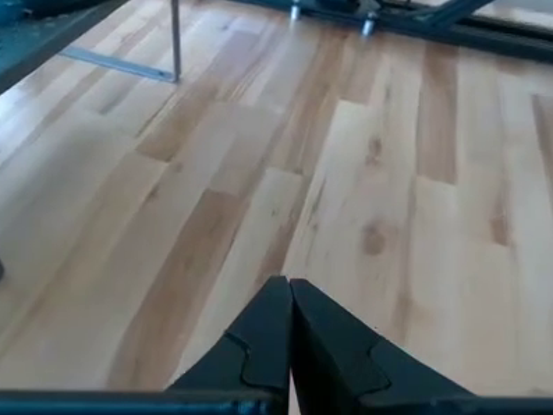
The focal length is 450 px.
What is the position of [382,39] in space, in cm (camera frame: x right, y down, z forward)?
(14.6, -23.4, 65.1)

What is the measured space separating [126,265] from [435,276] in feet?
0.796

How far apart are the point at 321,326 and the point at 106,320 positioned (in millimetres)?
263

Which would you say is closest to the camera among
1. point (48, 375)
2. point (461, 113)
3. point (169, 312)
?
point (48, 375)

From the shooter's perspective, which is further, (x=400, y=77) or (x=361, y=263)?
(x=400, y=77)

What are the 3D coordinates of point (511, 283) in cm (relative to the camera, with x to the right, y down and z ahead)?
(18.6, 6.1, 36.9)

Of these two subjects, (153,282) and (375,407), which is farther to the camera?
(153,282)

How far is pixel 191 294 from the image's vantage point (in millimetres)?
326

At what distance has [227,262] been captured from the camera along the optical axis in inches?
13.76

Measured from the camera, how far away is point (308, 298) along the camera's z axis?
0.092 metres

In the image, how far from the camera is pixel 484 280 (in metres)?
0.368

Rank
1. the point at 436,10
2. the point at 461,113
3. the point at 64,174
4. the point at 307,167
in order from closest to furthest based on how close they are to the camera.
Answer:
1. the point at 64,174
2. the point at 307,167
3. the point at 461,113
4. the point at 436,10

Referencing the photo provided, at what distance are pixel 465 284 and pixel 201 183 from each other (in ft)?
0.777

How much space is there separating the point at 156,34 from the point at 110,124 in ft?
0.665

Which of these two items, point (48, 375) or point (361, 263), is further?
point (361, 263)

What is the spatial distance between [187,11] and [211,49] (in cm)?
11.5

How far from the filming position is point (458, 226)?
40.8 cm

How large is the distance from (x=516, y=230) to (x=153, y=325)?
12.63 inches

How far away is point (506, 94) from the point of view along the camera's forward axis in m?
0.579

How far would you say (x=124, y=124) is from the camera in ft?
1.496

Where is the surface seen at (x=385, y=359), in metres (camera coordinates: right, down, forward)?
(0.016, 0.023, 0.067)

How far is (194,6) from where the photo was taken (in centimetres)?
66.4

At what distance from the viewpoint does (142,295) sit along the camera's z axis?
1.048ft
